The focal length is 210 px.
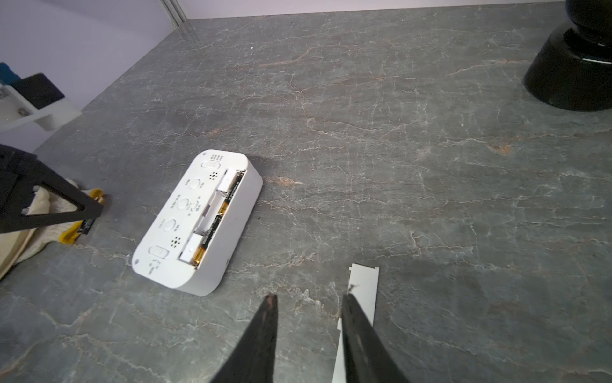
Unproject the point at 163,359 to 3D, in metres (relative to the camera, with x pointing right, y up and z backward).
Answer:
(-0.132, -0.148, -0.196)

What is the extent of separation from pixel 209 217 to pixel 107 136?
0.367 m

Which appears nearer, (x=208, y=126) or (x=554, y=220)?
(x=554, y=220)

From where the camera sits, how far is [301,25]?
0.475m

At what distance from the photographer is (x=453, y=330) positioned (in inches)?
6.50

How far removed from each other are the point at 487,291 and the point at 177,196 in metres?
0.299

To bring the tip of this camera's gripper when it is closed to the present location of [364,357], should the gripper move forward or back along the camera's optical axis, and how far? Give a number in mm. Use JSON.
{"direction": "back", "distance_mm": 33}

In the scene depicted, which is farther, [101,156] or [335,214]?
[101,156]

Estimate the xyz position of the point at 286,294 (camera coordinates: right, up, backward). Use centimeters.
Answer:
(-1.9, -9.5, -20.2)

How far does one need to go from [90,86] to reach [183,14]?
32.7cm

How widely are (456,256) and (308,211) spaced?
0.144 m

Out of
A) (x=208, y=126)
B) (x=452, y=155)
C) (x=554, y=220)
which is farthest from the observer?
(x=208, y=126)

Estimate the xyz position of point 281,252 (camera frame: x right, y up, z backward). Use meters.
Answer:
(-0.026, -0.064, -0.224)

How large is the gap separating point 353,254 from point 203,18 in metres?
0.757

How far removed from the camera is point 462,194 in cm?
21.6

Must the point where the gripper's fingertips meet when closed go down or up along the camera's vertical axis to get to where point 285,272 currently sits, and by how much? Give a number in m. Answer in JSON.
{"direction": "down", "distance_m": 0.029}

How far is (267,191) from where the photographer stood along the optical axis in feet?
0.877

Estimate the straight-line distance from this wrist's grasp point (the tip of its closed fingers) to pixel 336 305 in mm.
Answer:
108

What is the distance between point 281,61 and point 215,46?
0.699 ft

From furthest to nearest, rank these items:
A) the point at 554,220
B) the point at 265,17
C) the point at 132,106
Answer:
1. the point at 265,17
2. the point at 132,106
3. the point at 554,220

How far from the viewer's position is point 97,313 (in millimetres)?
231

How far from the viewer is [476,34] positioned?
34.1cm

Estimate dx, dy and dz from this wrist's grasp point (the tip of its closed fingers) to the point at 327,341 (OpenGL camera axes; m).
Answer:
(0.016, -0.069, -0.082)

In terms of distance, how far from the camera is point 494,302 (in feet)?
0.553

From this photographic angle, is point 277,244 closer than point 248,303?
No

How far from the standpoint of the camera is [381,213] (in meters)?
0.224

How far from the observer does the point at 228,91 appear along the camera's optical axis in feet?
1.315
